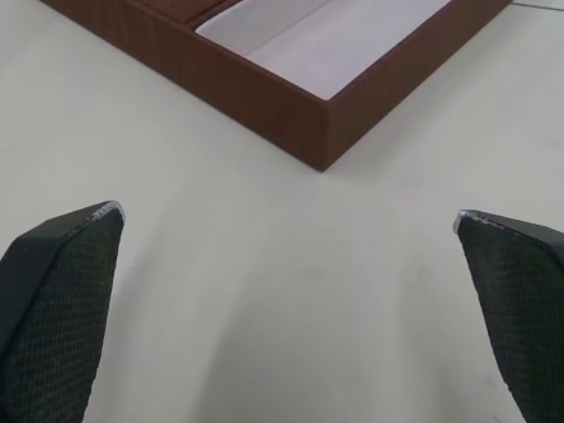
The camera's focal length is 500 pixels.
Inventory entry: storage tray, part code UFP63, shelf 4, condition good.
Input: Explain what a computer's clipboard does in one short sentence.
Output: It temporarily holds copied or cut data so that it can be pasted elsewhere.
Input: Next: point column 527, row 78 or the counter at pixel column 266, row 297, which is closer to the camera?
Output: counter at pixel column 266, row 297
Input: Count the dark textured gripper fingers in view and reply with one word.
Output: Two
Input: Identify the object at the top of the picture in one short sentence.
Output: It is a brown box or tray with a white interior.
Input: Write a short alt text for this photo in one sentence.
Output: A brown, white-lined box sits on a pale surface beyond two dark gripper fingers.
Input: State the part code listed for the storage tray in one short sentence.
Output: The part code is UFP63.
